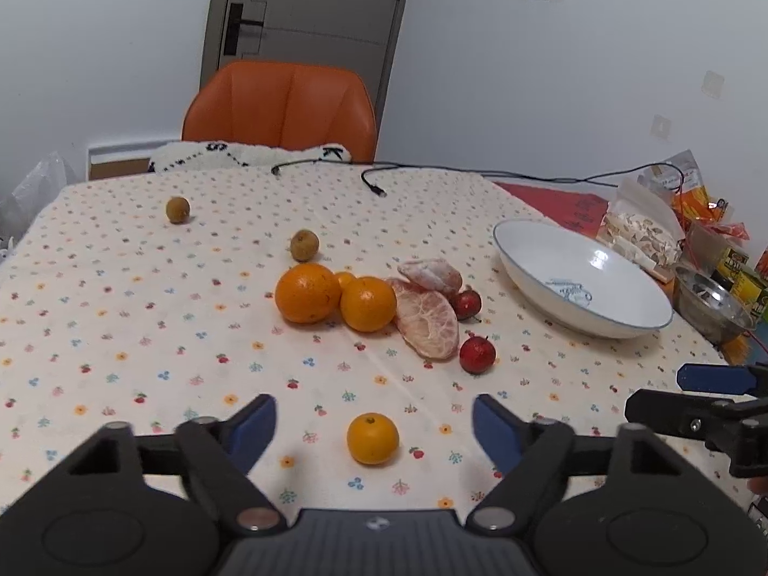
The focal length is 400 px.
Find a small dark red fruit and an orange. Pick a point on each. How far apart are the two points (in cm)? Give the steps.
Small dark red fruit: at (478, 353), depth ≈ 25.8 cm
Orange: at (306, 289), depth ≈ 25.7 cm
Offset across the image ≈ 11.9 cm
Depth offset = 25.8 - 25.7 = 0.1 cm
Distance = √(offset across the image² + depth offset²) = √(11.9² + 0.1²) = 11.9 cm
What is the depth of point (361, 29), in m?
1.565
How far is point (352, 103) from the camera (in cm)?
90.8
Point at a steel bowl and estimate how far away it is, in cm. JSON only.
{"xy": [700, 299], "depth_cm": 36.1}
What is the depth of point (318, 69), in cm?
93.0
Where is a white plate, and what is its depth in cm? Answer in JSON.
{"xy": [571, 275], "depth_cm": 42.1}
